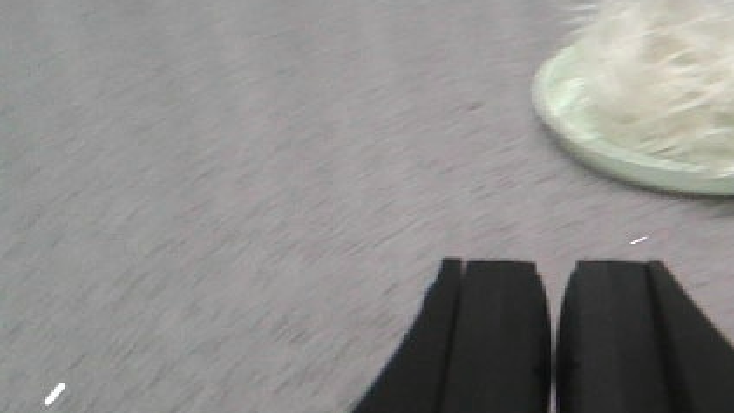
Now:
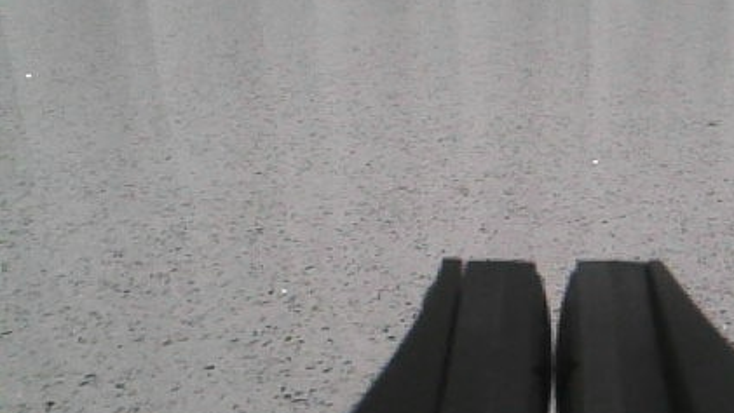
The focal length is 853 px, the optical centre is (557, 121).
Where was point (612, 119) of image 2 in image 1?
[378, 117]
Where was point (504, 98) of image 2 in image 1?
[265, 111]
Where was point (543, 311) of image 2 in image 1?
on the gripper
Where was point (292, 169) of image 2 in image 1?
[41, 249]
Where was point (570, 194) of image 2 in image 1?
[344, 219]
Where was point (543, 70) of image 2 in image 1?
[302, 68]
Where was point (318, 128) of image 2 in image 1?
[63, 188]
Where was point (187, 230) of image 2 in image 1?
out of view
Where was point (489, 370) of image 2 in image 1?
on the gripper
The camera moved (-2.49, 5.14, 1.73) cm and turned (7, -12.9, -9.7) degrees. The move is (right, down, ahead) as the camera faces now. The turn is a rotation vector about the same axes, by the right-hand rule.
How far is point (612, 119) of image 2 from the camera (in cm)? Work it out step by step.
Same point in image 1: (378, 117)
Lens distortion: small
Without the rotation = (378, 117) rotated by (-7, 12.9, 9.7) degrees = (566, 207)
Disparity in y = 207 − 119 = 88 px
Pixels from centre = 207 − 121 = 86 px
Depth = (focal length × move down − pixels from centre × move ahead) / disparity = (853 × 5.14 − 86 × 1.73) / 88 = (4384.42 − 148.78) / 88 = 4235.64 / 88 = 48.1 cm
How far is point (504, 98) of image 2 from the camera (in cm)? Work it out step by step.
Same point in image 1: (265, 111)
Lens distortion: small
Without the rotation = (265, 111) rotated by (-7, 12.9, 9.7) degrees = (463, 182)
Disparity in y = 182 − 98 = 84 px
Pixels from centre = 182 − 121 = 61 px
Depth = (focal length × move down − pixels from centre × move ahead) / disparity = (853 × 5.14 − 61 × 1.73) / 84 = (4384.42 − 105.53) / 84 = 4278.89 / 84 = 50.9 cm
